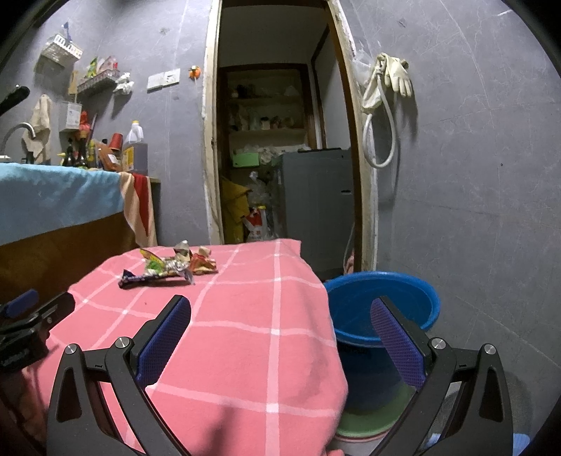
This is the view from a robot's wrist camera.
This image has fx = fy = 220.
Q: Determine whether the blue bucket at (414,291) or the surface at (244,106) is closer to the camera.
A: The blue bucket at (414,291)
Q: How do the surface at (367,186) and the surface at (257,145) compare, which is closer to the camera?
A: The surface at (367,186)
